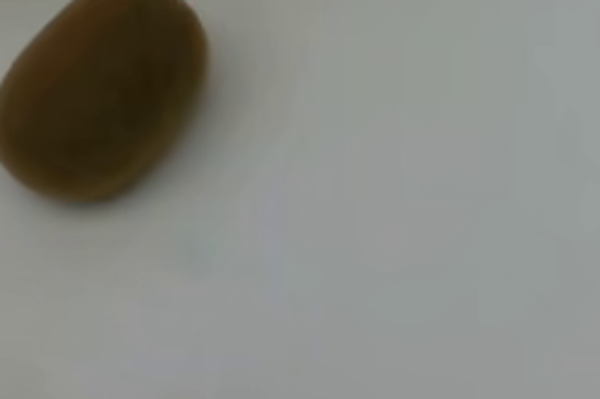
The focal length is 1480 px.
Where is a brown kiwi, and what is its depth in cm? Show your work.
Location: (98, 93)
Edge pixels: (17, 178), (189, 6)
Apparent size = √((189 − 17)² + (178 − 6)²) = 243 px
Physical size ≈ 7.9 cm
Distance = focal length × physical size ÷ apparent size = 1480 × 7.9 ÷ 243 = 48.1 cm
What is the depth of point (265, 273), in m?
0.443
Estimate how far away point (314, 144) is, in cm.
47.5
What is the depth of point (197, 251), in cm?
45.1
